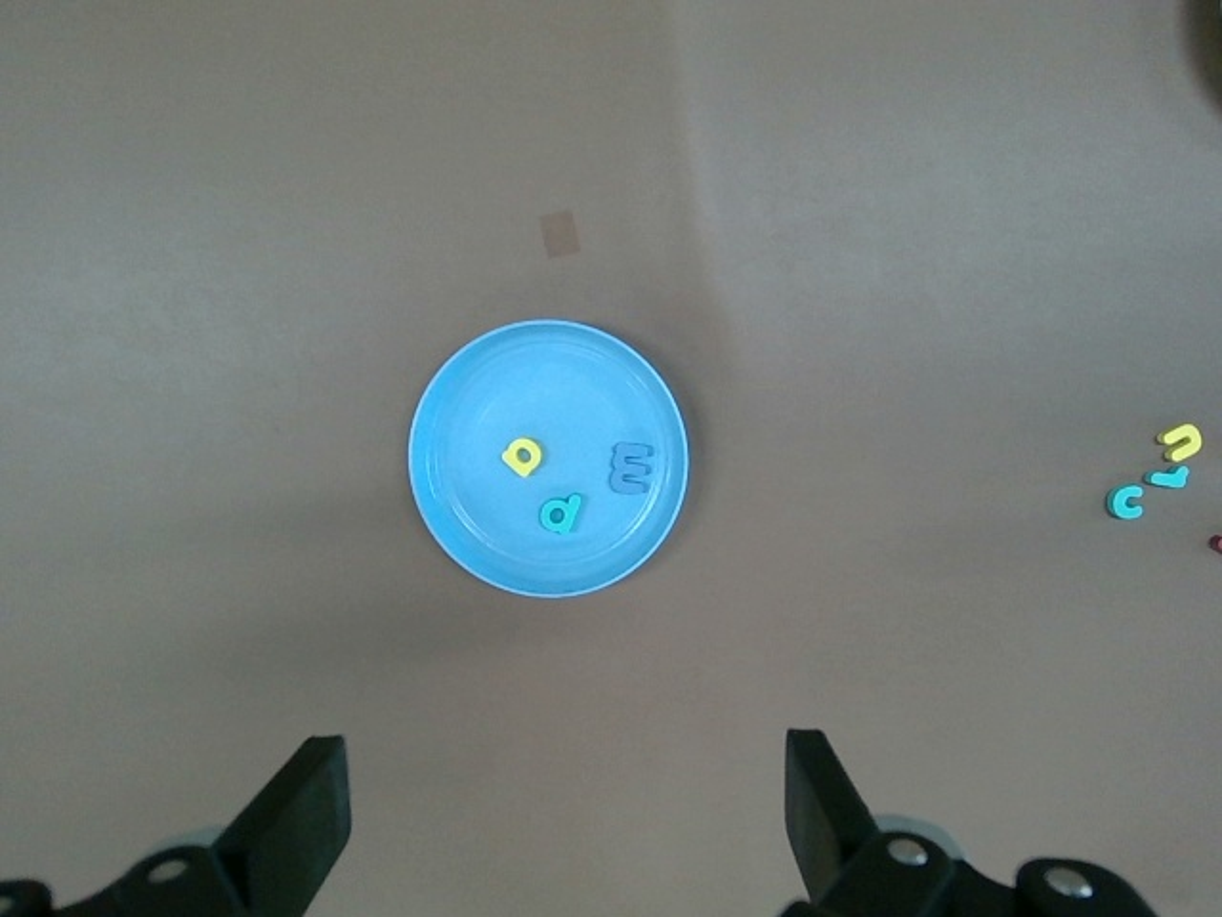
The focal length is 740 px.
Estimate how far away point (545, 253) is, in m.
0.521
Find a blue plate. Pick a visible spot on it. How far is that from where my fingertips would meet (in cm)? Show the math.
Where the fingertips would meet: at (570, 746), depth ≈ 16.4 cm
Blue plate: at (548, 440), depth ≈ 54.0 cm
Ahead = object depth − fingertip depth = 54.0 − 16.4 = 37.6 cm
Right of the fingertips ≈ -3.9 cm
Down from the fingertips ≈ -8.1 cm
Straight-line distance = √(ahead² + right² + down²) = √(37.6² + (-3.9)² + (-8.1)²) = 38.7 cm
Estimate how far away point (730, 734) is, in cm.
57.8
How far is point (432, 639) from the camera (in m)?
0.568
